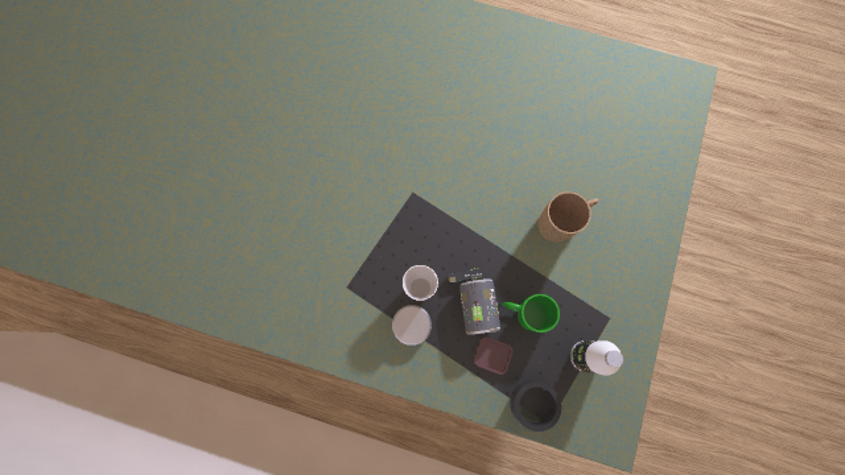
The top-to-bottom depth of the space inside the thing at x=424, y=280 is 11 cm.
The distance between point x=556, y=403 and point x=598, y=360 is 14 cm.
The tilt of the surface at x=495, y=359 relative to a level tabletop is 1°.
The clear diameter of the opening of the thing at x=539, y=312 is 7 cm.
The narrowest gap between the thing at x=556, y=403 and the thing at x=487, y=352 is 4 cm.
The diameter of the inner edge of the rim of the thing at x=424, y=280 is 7 cm.
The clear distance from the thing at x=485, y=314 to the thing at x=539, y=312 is 1 cm.
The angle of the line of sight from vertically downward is 12°.
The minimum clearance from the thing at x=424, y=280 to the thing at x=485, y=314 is 6 cm.
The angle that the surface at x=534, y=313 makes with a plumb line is 90°.
